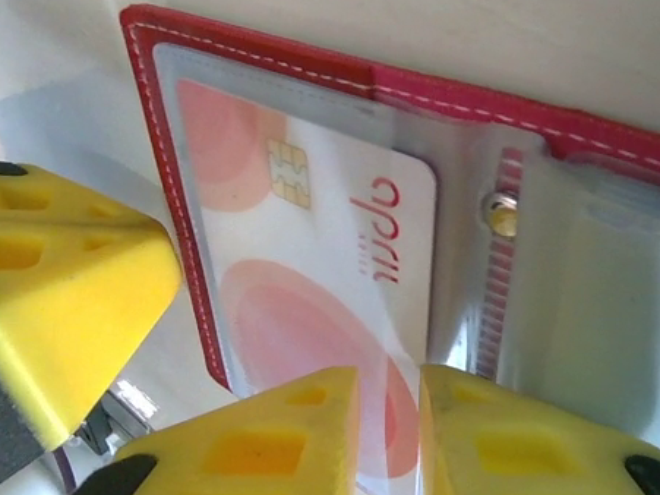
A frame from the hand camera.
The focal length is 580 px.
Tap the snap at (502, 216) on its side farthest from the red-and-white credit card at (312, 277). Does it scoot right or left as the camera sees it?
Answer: Left
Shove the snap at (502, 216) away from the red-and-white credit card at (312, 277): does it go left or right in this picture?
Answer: Right
